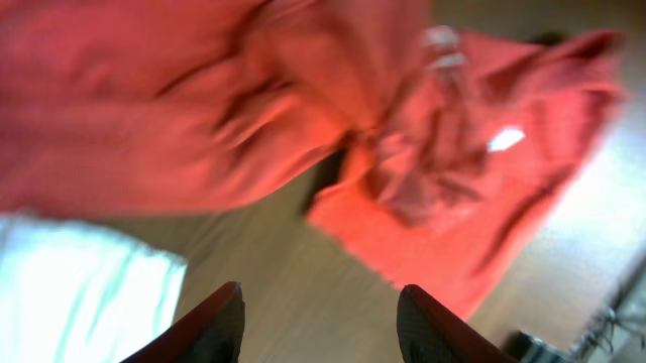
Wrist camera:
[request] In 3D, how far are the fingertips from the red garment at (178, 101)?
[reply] The Euclidean distance from the gripper fingertips to the red garment at (178, 101) is 24.8 cm.
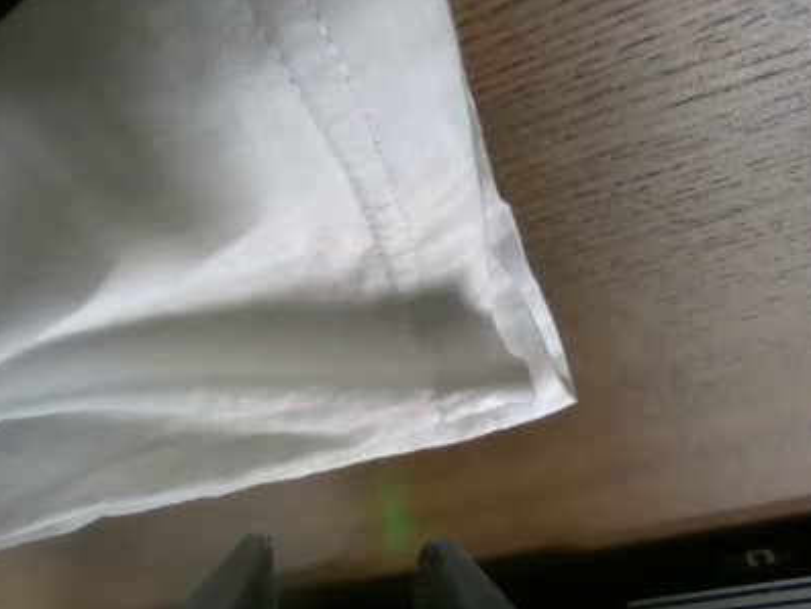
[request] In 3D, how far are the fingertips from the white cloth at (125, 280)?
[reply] The Euclidean distance from the gripper fingertips to the white cloth is 6.9 cm.
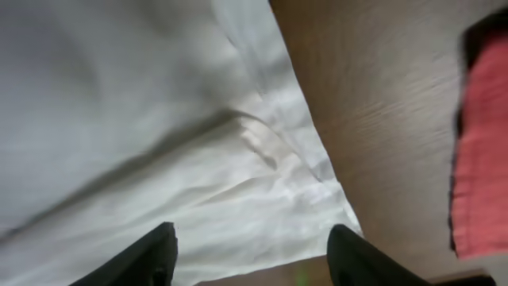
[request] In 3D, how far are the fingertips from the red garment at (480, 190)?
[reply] The Euclidean distance from the gripper fingertips to the red garment is 17.2 cm.
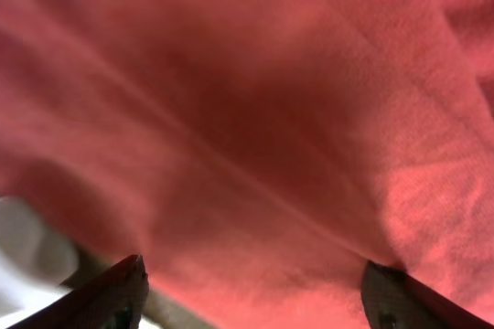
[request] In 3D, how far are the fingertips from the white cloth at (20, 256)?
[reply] The Euclidean distance from the gripper fingertips to the white cloth is 7.1 cm.
